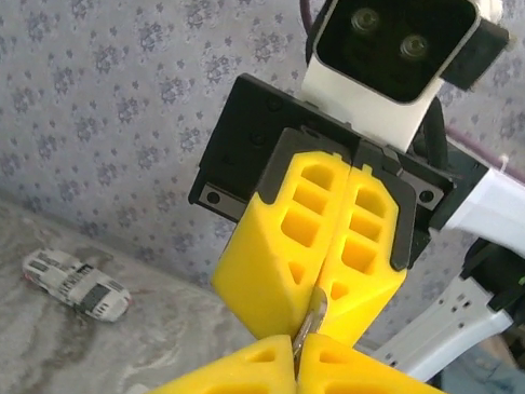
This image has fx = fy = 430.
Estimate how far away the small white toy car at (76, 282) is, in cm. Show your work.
True size ≈ 16.4 cm
Endpoints: (28, 254), (125, 312)
Apparent size = √((125 − 28)² + (312 − 254)²) = 113 px
Distance from the camera = focal length × true size / apparent size = 430 × 16.4 / 113 = 62.4 cm
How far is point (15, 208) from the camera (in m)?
0.726
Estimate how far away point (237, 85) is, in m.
0.157
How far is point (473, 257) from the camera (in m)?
0.470
